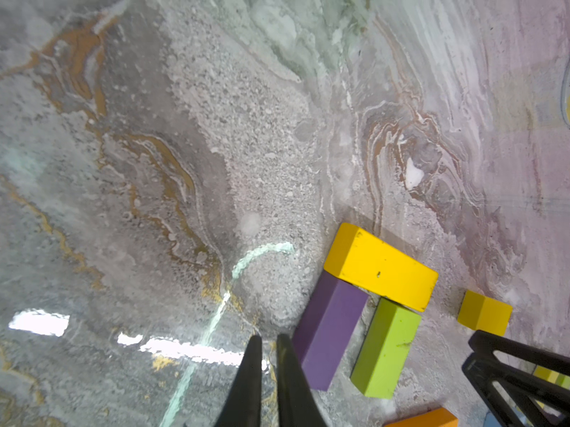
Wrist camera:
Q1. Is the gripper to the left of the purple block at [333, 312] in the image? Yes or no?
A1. Yes.

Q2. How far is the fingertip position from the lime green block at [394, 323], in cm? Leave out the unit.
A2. 11.0

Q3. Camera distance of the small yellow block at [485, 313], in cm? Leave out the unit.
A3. 21.3

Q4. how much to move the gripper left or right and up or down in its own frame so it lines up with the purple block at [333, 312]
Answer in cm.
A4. 3.6 right, 2.2 down

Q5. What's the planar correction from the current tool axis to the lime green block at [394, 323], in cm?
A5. 8.5 right, 4.9 down

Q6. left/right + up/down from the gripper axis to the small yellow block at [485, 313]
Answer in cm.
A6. 19.2 right, 8.5 down

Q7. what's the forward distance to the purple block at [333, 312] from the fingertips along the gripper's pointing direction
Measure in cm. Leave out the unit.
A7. 3.5

